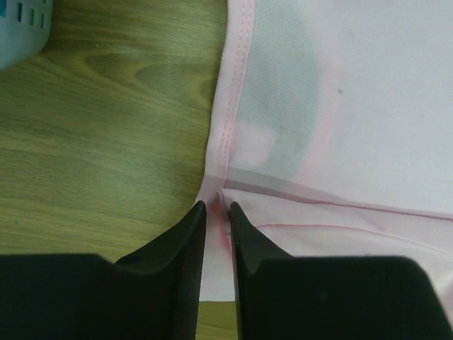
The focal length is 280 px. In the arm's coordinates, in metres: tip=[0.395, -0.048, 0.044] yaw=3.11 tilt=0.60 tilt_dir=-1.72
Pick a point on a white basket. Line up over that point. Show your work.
White basket: at (24, 18)
Going straight down, the gripper lands at: (214, 194)
Offset right in the image: about -0.072 m
Offset up in the image: about 0.087 m
Image right, in the arm's axes = (cos(yaw), sin(yaw)) = (cos(3.11), sin(3.11)) = (-1.000, 0.032)
Image up, in the arm's axes = (-sin(yaw), cos(yaw)) = (-0.032, -1.000)
Move = offset right * image right + offset up * image up = -0.072 * (-1.000, 0.032) + 0.087 * (-0.032, -1.000) = (0.069, -0.089) m
New position = tip + move = (0.395, -0.048) + (0.069, -0.089) = (0.464, -0.137) m
Distance to move = sqrt(0.069^2 + (-0.089)^2) = 0.113 m
Lined up before moving (within 0.02 m)? 0.113 >= 0.02, so no
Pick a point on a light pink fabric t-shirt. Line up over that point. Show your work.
Light pink fabric t-shirt: at (330, 143)
Going straight down, the gripper lands at: (214, 194)
Offset right in the image: about 0.072 m
Offset up in the image: about 0.030 m
Image right, in the arm's axes = (cos(yaw), sin(yaw)) = (cos(3.11), sin(3.11)) = (-1.000, 0.032)
Image up, in the arm's axes = (-sin(yaw), cos(yaw)) = (-0.032, -1.000)
Move = offset right * image right + offset up * image up = 0.072 * (-1.000, 0.032) + 0.030 * (-0.032, -1.000) = (-0.073, -0.028) m
New position = tip + move = (0.395, -0.048) + (-0.073, -0.028) = (0.322, -0.076) m
Distance to move = sqrt((-0.073)^2 + (-0.028)^2) = 0.078 m
Lined up before moving (within 0.02 m)? 0.078 >= 0.02, so no
